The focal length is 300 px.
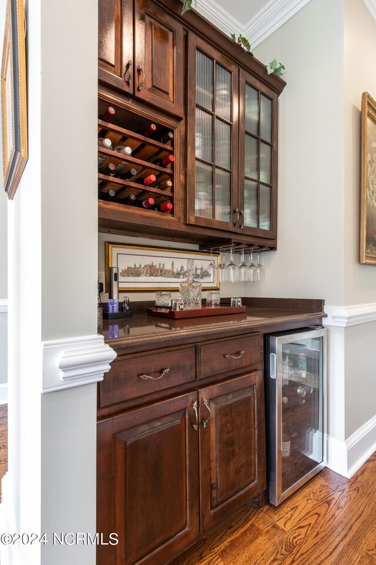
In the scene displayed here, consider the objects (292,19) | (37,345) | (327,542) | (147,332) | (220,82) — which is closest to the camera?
(37,345)

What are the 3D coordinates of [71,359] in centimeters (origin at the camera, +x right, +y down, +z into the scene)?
(-29, 19, 74)

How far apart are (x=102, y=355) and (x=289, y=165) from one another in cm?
190

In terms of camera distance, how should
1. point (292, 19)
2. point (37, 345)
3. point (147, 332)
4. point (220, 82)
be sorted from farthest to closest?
1. point (292, 19)
2. point (220, 82)
3. point (147, 332)
4. point (37, 345)

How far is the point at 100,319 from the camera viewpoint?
1152mm

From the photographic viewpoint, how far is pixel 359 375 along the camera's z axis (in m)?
1.98

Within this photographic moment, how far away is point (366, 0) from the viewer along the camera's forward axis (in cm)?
200

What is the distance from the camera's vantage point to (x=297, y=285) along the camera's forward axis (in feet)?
6.74

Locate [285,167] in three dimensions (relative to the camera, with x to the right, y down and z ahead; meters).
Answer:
(0.69, -0.82, 2.12)

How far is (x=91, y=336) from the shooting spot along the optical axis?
0.80 m

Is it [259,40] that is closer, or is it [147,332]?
[147,332]

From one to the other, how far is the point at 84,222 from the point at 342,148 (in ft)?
5.63

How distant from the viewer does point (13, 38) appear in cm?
82

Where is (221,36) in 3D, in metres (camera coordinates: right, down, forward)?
(0.18, -1.35, 1.64)

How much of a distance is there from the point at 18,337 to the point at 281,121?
215cm

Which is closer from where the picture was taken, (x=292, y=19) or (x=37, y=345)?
(x=37, y=345)

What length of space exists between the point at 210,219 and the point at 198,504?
1.32m

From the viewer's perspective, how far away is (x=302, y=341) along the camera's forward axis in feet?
5.76

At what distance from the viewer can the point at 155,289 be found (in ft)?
6.00

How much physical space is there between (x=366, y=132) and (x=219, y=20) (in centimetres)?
132

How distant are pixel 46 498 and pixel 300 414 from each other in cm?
141

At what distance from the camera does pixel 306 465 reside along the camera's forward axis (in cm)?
171

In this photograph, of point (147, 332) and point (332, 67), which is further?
point (332, 67)
